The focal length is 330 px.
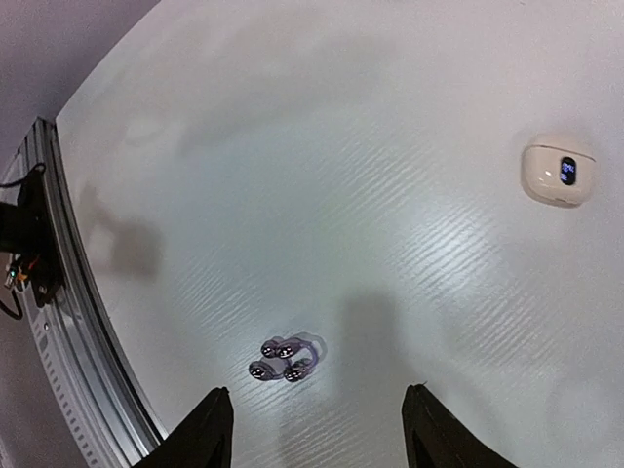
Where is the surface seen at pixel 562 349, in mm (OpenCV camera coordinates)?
(164, 77, 168)

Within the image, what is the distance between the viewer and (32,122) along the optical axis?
0.404 m

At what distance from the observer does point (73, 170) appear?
337 mm

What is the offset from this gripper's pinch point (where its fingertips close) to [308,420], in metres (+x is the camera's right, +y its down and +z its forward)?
(-0.005, 0.080, 0.117)

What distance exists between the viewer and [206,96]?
28.5 centimetres

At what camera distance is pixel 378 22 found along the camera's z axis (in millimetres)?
245

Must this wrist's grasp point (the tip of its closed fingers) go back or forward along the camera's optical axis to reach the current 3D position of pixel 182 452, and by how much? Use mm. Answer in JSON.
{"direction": "back", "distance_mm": 34}

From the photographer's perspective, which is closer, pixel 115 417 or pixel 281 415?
pixel 281 415

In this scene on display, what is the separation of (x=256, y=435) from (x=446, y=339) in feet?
0.511

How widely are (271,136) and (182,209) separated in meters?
0.098

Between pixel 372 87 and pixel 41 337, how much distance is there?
475mm

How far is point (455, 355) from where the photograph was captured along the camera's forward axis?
0.624ft

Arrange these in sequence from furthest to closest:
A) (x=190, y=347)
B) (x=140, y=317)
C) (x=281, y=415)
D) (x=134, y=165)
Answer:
(x=134, y=165) → (x=140, y=317) → (x=190, y=347) → (x=281, y=415)

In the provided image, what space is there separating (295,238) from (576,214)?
0.201 meters

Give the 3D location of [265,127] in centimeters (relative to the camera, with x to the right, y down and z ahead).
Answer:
(-3.9, -8.5, 25.8)

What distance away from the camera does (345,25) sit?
0.254m

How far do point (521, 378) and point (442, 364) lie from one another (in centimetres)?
5.7

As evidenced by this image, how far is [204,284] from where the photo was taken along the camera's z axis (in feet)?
0.825

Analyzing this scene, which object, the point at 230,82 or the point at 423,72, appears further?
the point at 230,82

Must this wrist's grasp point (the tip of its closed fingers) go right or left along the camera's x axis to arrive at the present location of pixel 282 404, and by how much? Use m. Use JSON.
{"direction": "left", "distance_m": 0.024}

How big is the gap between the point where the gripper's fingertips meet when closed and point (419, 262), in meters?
0.136

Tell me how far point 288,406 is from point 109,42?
1.703 ft

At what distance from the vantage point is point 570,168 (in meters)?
0.167

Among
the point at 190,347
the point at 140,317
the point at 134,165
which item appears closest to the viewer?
the point at 190,347

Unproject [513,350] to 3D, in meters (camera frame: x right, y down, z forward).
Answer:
(0.129, 0.076, 0.179)

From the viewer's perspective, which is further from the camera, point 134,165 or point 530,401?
point 134,165

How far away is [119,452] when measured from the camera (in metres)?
0.255
